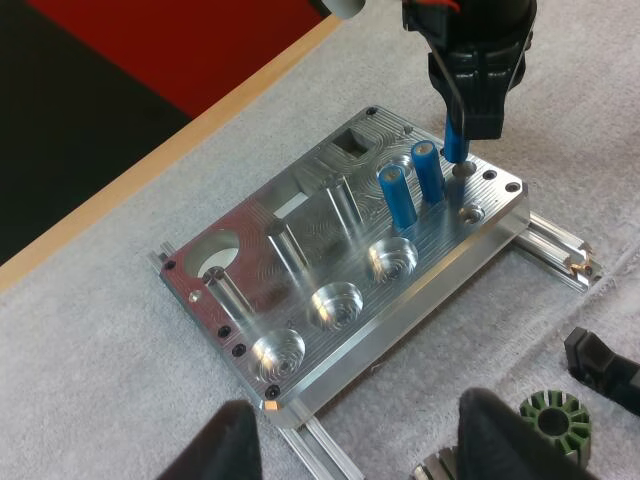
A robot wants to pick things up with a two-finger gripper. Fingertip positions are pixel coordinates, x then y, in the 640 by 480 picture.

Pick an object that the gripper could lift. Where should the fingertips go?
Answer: [[223, 322], [238, 277]]

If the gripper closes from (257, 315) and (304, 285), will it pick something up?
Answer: No

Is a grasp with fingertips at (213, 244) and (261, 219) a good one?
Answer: No

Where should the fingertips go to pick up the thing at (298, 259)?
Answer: [[267, 267], [313, 242]]

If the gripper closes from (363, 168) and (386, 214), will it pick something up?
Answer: No

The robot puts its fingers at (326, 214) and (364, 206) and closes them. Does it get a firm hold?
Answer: Yes

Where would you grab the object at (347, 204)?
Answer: [[321, 211], [370, 208]]

